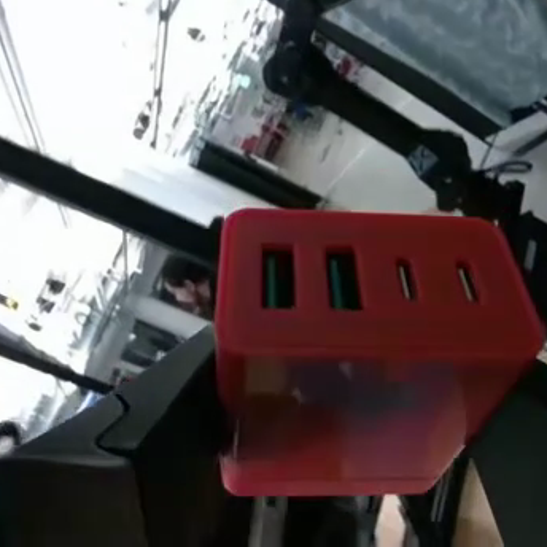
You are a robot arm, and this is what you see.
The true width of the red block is 4 centimeters.
